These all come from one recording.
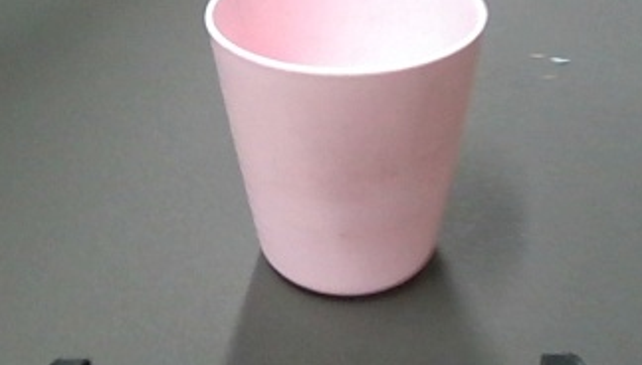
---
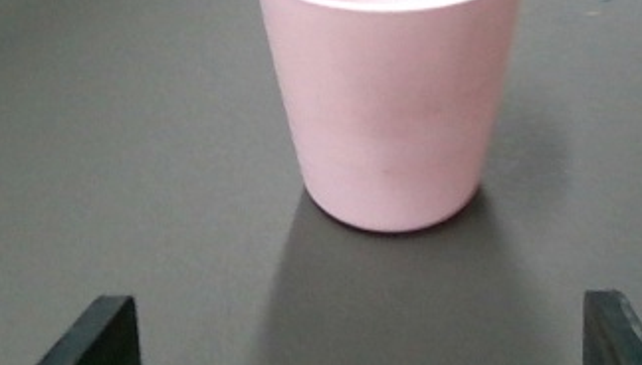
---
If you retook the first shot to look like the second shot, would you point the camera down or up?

down

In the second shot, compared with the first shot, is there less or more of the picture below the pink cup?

more

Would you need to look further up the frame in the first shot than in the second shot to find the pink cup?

no

